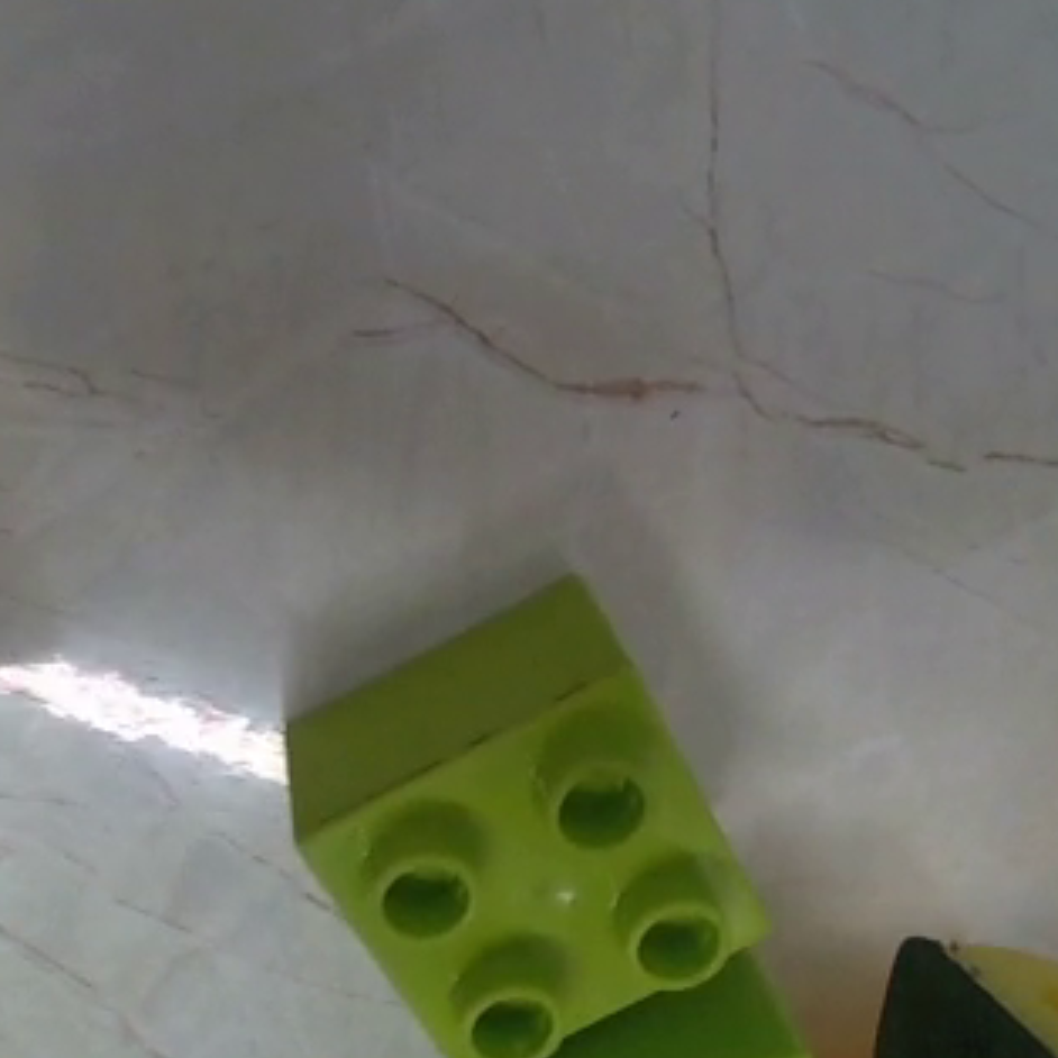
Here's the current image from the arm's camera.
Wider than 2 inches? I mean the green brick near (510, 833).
No.
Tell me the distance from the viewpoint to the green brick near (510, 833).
Around 4.3 inches.
